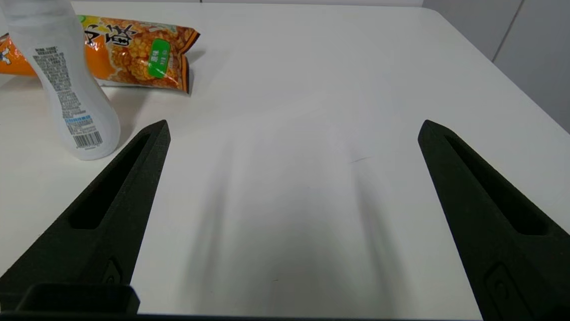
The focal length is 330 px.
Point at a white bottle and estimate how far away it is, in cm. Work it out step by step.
Position in the image: (67, 82)
Endpoints: (30, 64), (84, 39)
Apparent size = √((84 - 30)² + (64 - 39)²) = 60 px
Actual size ≈ 3.9 cm
Depth = focal length × actual size / apparent size = 330 × 3.9 / 60 = 21.4 cm
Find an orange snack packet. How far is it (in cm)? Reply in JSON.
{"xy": [137, 54], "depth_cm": 33.8}
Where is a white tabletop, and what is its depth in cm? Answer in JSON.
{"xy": [322, 78], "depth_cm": 39.5}
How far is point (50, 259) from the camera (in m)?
0.075
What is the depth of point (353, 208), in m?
0.258
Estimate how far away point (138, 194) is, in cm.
10.4
